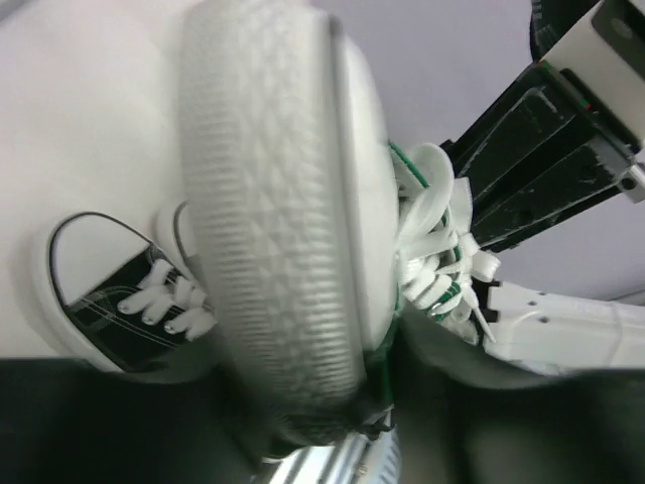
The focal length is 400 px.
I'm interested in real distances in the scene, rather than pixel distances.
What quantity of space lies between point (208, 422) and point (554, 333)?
0.348 meters

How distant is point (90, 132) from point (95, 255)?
0.145m

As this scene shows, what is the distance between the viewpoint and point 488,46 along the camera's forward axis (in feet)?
1.738

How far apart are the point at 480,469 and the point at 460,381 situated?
0.57 inches

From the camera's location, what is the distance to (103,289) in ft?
0.854

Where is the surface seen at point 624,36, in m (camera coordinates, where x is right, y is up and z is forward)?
(0.116, 0.080, 0.152)

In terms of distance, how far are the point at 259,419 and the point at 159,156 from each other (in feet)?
1.158

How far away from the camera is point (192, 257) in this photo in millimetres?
328

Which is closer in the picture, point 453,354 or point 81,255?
point 453,354

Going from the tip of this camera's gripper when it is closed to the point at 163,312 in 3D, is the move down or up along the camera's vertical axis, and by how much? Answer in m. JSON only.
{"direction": "down", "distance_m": 0.028}

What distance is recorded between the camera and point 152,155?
0.382 metres

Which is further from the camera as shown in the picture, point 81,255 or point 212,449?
point 81,255

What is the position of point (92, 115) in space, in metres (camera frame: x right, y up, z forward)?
(-0.216, 0.116, 0.357)

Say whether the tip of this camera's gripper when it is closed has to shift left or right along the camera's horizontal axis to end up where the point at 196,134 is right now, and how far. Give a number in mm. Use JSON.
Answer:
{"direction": "left", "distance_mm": 24}

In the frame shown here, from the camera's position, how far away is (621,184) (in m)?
0.177

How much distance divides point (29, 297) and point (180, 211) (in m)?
0.124

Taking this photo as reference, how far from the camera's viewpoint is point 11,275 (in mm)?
266

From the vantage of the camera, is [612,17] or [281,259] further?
[612,17]

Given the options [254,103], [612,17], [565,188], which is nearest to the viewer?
[254,103]

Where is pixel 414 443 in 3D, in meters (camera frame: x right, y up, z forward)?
(0.023, -0.052, 0.101)

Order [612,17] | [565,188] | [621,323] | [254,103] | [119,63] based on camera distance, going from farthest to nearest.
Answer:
1. [119,63]
2. [621,323]
3. [565,188]
4. [612,17]
5. [254,103]

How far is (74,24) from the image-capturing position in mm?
385

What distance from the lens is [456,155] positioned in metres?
0.211

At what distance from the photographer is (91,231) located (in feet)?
0.893

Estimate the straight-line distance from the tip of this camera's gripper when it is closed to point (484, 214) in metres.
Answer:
0.104

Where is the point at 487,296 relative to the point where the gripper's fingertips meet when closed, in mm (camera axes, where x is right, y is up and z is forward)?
(150, -32, 223)

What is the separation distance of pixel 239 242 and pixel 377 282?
0.038 m
